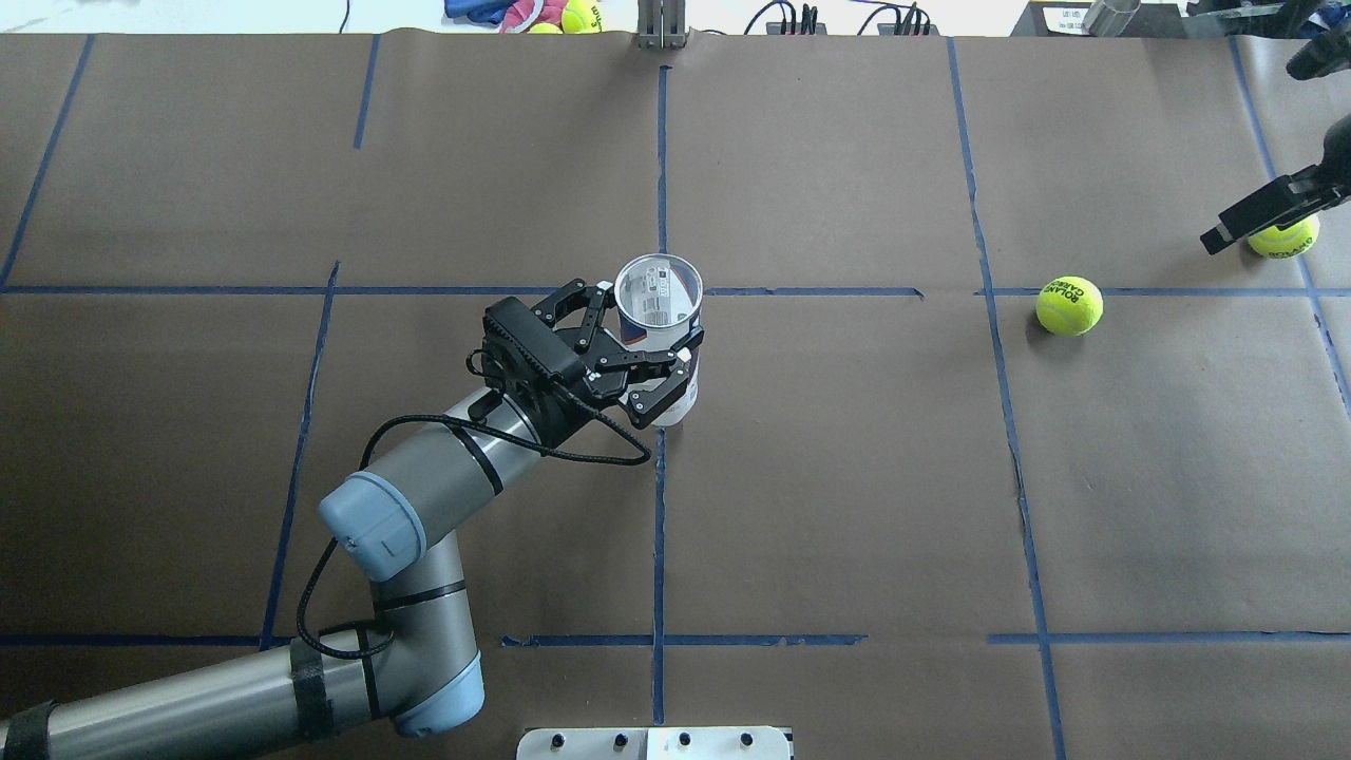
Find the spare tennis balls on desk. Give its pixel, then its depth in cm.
(578, 16), 111.0 cm
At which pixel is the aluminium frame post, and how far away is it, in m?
(660, 22), 0.991 m
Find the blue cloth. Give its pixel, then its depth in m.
(481, 13), 1.177 m
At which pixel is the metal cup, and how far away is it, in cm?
(1105, 18), 107.9 cm
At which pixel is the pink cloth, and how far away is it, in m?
(552, 11), 1.154 m
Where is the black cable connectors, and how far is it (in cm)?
(912, 21), 111.9 cm
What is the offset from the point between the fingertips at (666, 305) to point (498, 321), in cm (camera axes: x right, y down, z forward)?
-11.7, 2.5, -14.1
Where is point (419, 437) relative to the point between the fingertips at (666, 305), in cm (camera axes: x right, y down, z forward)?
-17.9, 10.9, -12.7
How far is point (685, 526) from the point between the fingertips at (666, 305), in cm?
25.9
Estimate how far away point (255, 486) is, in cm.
81.1
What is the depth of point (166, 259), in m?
0.901
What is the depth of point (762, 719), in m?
0.729
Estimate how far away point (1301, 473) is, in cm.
82.3
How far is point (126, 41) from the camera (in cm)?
102.7
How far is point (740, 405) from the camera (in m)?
0.848
